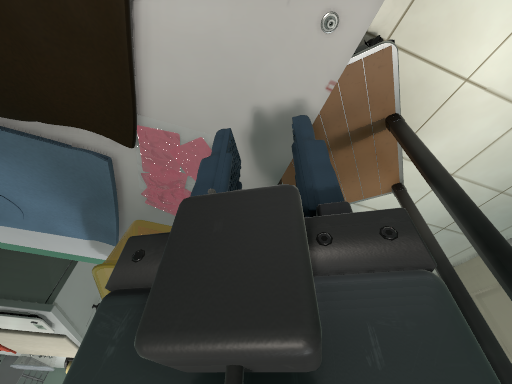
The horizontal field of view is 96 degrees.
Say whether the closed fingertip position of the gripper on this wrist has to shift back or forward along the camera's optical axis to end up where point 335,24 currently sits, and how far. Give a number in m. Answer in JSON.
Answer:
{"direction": "forward", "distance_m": 0.077}

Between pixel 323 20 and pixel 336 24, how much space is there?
0.01m

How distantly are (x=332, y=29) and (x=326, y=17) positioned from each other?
0.01 meters

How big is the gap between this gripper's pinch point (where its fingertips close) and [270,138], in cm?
18.2

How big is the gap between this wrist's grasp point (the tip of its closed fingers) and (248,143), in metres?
0.19

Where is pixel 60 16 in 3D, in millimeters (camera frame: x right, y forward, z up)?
(-193, 228, 173)

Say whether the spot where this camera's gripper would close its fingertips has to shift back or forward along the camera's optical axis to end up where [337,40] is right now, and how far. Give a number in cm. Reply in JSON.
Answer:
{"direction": "forward", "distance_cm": 8.9}

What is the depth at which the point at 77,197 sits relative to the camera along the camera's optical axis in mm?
415

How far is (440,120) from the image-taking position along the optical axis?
1070 mm

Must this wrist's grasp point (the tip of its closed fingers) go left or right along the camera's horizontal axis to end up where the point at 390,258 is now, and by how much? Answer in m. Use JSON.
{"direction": "right", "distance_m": 0.029}

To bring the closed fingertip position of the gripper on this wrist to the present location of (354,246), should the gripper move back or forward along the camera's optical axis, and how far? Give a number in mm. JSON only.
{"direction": "back", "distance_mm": 90}

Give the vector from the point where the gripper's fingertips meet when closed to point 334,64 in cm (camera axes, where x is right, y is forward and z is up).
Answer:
(8.3, 10.5, 10.9)

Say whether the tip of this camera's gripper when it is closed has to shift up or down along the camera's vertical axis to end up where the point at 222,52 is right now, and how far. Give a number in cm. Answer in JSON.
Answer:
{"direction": "up", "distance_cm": 11.9}

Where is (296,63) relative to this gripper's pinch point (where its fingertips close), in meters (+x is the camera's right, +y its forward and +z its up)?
(0.040, 0.105, 0.110)

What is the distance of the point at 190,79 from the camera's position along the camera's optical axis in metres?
0.28

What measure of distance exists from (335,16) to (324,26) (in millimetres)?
12

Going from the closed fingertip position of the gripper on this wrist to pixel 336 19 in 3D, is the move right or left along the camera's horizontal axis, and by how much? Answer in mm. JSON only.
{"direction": "right", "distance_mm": 74}

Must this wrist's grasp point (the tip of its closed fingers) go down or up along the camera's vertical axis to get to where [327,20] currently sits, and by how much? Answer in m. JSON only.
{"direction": "up", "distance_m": 0.135}

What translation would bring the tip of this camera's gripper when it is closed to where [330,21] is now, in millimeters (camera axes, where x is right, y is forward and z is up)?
(67, 71, 132)

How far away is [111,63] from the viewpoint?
25.6 cm
